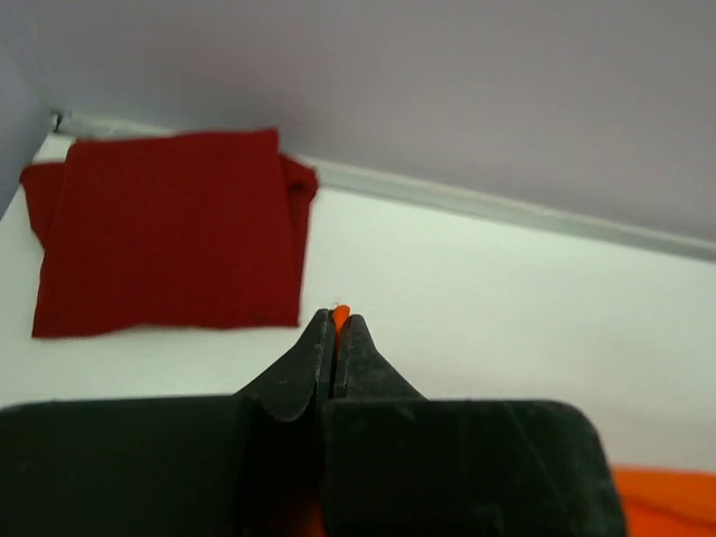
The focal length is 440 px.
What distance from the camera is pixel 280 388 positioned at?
8.4 cm

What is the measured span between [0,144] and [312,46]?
13.72 inches

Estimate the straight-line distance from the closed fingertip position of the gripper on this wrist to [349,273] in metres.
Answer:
0.325

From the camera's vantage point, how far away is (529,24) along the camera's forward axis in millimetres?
349

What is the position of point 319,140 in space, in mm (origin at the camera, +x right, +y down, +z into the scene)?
(-48, -154, 500)

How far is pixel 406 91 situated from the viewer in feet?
1.390

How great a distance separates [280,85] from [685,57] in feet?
1.172

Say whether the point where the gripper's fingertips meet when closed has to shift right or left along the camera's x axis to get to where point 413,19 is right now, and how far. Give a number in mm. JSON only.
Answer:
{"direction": "right", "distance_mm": 49}

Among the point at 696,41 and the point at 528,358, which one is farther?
the point at 528,358

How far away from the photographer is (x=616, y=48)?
359 millimetres

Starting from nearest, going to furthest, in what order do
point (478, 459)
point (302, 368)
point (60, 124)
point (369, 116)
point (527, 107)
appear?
1. point (478, 459)
2. point (302, 368)
3. point (527, 107)
4. point (369, 116)
5. point (60, 124)

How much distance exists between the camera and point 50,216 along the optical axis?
16.22 inches

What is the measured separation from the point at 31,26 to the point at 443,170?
0.437 m

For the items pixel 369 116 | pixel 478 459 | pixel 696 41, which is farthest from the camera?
pixel 369 116

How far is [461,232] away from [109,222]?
1.233ft

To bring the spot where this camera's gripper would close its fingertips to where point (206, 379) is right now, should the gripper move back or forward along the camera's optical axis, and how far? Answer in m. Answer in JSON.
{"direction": "forward", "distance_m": 0.253}

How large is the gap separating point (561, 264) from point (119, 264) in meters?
0.483

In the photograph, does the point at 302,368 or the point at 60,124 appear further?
the point at 60,124

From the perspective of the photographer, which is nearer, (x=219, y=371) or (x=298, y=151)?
(x=219, y=371)

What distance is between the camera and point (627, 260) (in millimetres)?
548

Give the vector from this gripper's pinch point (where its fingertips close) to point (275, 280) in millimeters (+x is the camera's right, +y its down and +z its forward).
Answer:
(-78, -11, 279)

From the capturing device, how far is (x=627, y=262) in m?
0.546

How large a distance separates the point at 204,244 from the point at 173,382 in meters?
0.131

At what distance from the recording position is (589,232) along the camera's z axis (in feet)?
1.837

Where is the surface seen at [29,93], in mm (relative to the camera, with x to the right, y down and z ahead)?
(-368, -202, 481)

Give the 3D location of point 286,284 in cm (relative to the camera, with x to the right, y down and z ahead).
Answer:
(-7.3, 0.9, 43.0)

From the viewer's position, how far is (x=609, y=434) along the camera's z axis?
447mm
